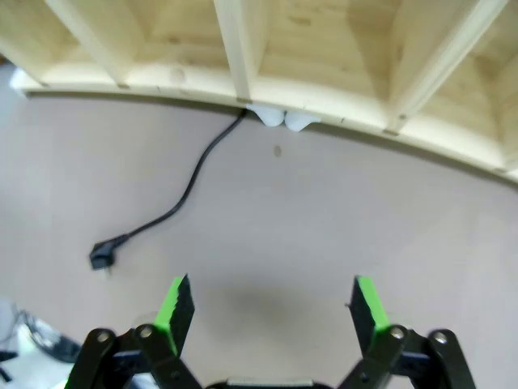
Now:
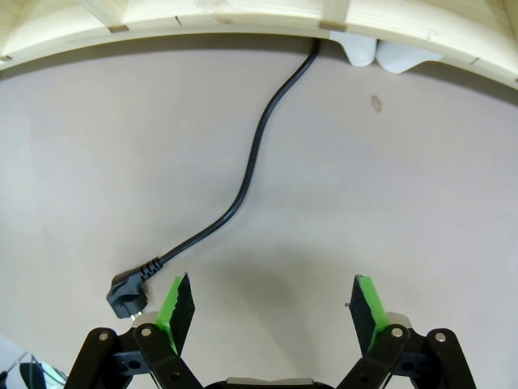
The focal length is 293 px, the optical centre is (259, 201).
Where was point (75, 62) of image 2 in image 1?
[91, 99]
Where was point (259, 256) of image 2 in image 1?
[188, 241]
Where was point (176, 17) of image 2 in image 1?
[157, 86]
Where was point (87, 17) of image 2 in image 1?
[103, 73]
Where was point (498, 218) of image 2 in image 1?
[370, 236]
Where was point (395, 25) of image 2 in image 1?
[282, 100]
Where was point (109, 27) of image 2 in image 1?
[118, 84]
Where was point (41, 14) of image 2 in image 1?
[73, 60]
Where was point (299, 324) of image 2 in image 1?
[209, 291]
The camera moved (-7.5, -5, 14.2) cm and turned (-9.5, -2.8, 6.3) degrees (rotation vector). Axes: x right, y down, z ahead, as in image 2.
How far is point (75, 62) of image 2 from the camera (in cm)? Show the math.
Same point in image 1: (91, 99)
Lens distortion: too large to triangulate
Depth ≈ 27.8 cm
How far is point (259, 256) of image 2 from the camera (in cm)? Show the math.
Same point in image 1: (188, 241)
Lens distortion: small
With the camera's turn undone = (188, 241) rotated by (9.5, 2.8, -6.3) degrees = (206, 199)
Disparity in y = 199 − 256 = -57 px
Pixels from centre = 199 − 201 = -2 px
Depth = (focal length × move down − pixels from centre × move ahead) ÷ disparity = (293 × (-5) − (-2) × 14.2) ÷ (-57) = (-1465 − (-28.4)) ÷ (-57) = -1436.6 ÷ (-57) = 25.2 cm
